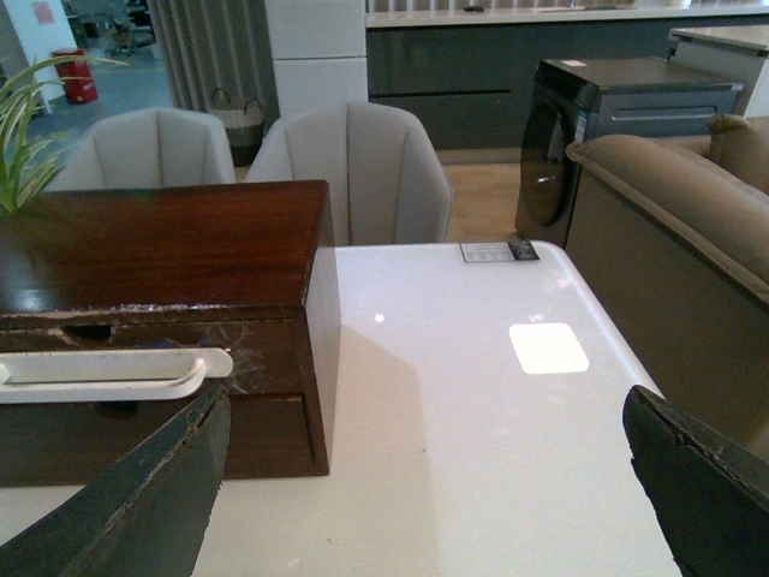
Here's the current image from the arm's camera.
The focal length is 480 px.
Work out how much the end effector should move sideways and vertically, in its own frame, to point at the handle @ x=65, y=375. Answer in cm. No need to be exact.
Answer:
Shift 26 cm to the left and 17 cm down.
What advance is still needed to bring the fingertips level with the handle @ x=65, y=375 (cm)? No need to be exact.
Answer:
Approx. 22 cm.
